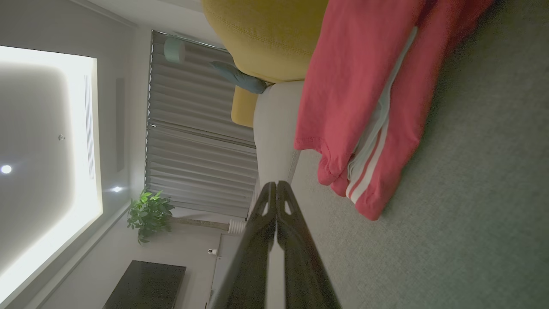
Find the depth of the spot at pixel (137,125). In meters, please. ~3.571 m.
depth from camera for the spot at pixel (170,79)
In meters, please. ~3.395 m.
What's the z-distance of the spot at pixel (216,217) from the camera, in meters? ~4.214 m.
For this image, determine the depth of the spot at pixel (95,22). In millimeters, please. ~2316 mm.
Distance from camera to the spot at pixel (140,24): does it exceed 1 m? Yes.
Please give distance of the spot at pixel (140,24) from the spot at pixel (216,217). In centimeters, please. ~334.5 cm.
